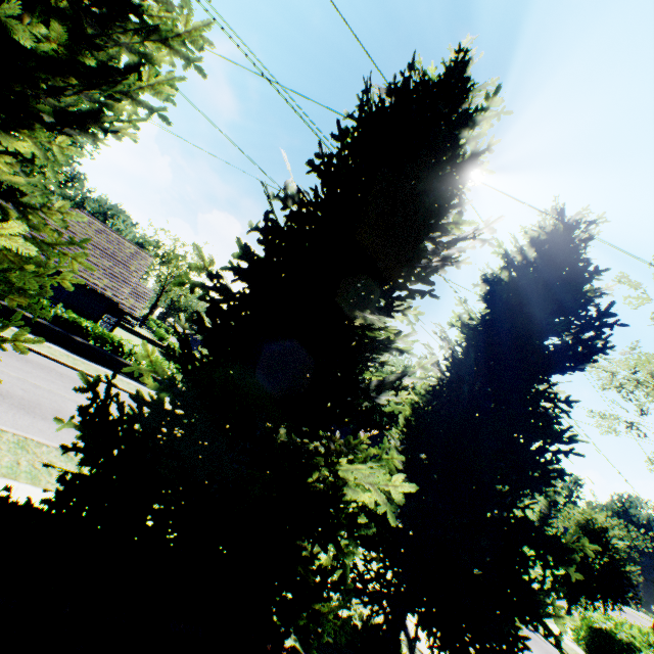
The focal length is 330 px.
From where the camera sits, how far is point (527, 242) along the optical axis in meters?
8.86

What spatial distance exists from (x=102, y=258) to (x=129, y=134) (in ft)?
72.9

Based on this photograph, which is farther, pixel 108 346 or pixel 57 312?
pixel 108 346

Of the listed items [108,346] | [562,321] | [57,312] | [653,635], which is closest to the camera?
[562,321]

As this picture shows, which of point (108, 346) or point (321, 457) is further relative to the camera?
point (108, 346)

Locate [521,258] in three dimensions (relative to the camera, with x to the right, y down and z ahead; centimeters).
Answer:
(535, -190, 899)

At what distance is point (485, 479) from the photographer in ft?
25.1

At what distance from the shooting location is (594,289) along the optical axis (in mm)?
8367

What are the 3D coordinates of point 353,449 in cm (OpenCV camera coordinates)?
(44, 206, 550)

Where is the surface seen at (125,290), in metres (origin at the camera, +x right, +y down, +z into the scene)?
(-13.60, -2.44, 22.03)

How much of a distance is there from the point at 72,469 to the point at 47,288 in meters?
4.99

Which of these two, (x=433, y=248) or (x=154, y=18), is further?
(x=433, y=248)

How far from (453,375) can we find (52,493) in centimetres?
916

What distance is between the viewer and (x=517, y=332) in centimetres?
741

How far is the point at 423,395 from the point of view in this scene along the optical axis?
9.16 metres

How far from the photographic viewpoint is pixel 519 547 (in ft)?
20.6

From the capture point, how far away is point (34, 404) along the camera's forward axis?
374 inches

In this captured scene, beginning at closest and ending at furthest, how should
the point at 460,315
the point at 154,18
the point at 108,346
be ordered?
the point at 154,18, the point at 460,315, the point at 108,346

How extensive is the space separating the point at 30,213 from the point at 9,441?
237 inches

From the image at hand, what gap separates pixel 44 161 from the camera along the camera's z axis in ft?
12.4

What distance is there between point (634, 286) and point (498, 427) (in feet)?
62.4

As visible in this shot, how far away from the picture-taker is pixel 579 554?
15055mm

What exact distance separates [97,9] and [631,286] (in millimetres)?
25733
